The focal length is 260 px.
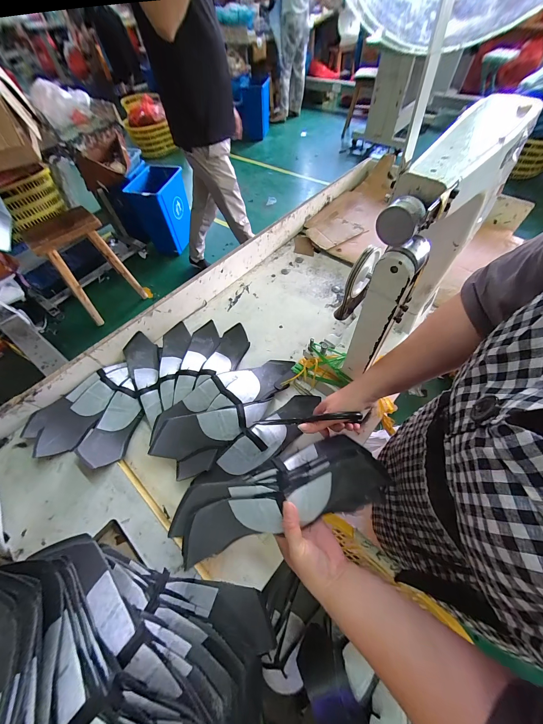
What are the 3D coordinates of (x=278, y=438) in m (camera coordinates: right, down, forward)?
(0.014, 0.145, 0.488)

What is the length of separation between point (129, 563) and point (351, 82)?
2.918m

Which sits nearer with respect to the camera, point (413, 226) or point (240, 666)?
point (413, 226)

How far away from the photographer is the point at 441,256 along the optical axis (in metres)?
0.411

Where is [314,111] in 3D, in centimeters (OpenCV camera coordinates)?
(32.9, -191.6, 197.0)

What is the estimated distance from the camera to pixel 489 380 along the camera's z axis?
216 millimetres

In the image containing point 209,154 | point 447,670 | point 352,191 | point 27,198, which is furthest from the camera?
point 27,198

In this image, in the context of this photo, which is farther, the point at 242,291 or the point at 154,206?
the point at 154,206

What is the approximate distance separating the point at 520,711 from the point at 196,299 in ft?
2.458

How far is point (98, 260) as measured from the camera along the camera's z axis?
1.774 m

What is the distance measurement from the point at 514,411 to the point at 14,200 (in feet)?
7.059

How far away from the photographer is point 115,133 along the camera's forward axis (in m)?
1.308

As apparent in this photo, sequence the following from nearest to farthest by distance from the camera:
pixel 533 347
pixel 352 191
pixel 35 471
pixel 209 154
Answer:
1. pixel 533 347
2. pixel 35 471
3. pixel 352 191
4. pixel 209 154

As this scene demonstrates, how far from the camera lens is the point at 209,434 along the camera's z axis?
48.2 cm

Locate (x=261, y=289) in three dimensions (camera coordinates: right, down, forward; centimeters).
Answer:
(-2.8, -20.5, 72.6)

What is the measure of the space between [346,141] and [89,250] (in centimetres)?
207.6

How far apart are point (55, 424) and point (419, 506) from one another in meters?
0.641

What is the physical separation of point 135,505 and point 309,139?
263.1 centimetres

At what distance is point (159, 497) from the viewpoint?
18.56 inches

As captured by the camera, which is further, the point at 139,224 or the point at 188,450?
the point at 139,224

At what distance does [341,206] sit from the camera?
2.677ft

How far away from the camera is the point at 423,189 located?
24.8cm

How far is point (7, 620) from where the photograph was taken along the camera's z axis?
0.739ft
